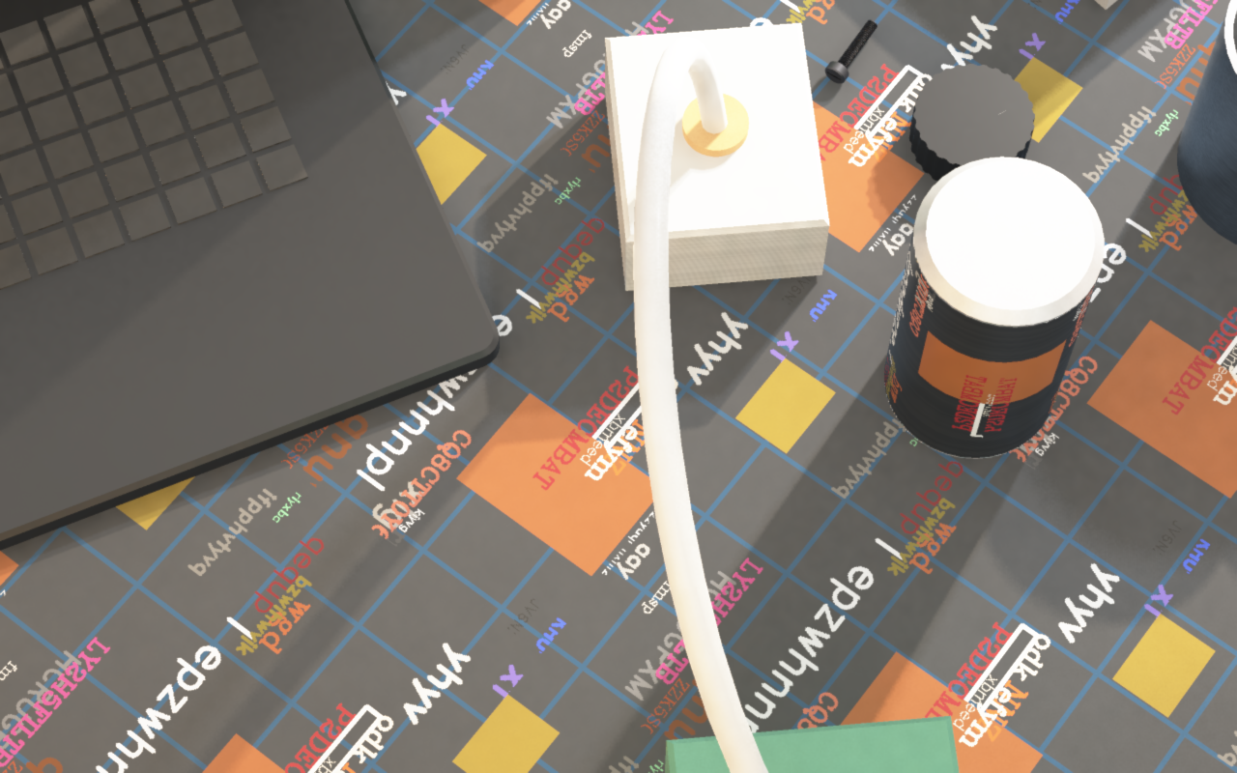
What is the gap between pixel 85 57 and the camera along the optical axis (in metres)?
1.095

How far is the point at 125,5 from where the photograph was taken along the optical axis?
1.106 meters

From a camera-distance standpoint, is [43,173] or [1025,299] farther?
[43,173]

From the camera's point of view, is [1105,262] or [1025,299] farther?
[1105,262]

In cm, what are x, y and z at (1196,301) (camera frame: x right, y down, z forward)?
(22.6, -3.3, 106.4)

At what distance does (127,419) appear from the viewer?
40.50 inches

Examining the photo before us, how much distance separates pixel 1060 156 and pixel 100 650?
1.389 ft

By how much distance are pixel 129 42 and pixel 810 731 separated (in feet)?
1.396

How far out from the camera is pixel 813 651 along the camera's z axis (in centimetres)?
100.3

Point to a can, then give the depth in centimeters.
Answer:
[991, 305], 92.6 centimeters

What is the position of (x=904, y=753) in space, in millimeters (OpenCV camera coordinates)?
(91, 117, 867)

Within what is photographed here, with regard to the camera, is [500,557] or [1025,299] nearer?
[1025,299]

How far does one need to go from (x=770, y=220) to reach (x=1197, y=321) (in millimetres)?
175

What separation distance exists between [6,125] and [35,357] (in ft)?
0.342

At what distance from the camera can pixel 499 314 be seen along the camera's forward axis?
106.1 cm

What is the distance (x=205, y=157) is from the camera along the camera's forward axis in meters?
1.076

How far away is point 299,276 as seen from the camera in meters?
1.054

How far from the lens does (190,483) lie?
1.031 m
